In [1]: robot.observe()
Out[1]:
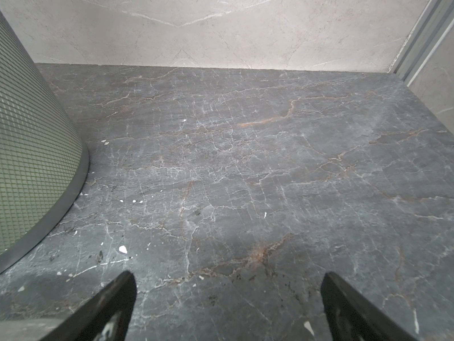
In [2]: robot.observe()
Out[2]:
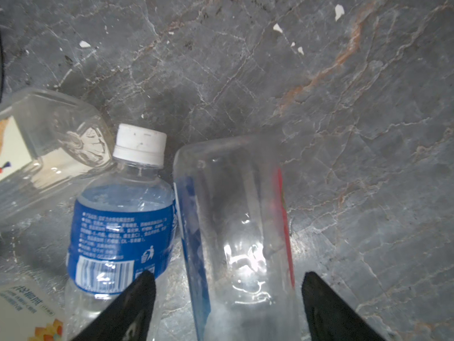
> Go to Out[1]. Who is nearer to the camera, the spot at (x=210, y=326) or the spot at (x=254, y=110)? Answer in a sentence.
The spot at (x=210, y=326) sits closer.
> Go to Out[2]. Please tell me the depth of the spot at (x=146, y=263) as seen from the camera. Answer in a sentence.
Its depth is about 115 millimetres.
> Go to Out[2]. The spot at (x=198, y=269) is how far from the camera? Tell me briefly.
Estimated at 159 millimetres.
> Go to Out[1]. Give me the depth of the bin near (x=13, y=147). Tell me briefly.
150 millimetres.
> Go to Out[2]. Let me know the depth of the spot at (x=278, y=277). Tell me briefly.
About 159 millimetres from the camera.
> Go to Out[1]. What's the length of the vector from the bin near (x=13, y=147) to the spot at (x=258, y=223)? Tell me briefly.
~209 millimetres
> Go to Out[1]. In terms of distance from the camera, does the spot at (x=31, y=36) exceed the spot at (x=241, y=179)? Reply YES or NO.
YES.
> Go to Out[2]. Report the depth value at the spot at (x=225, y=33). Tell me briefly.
Depth: 154 millimetres.
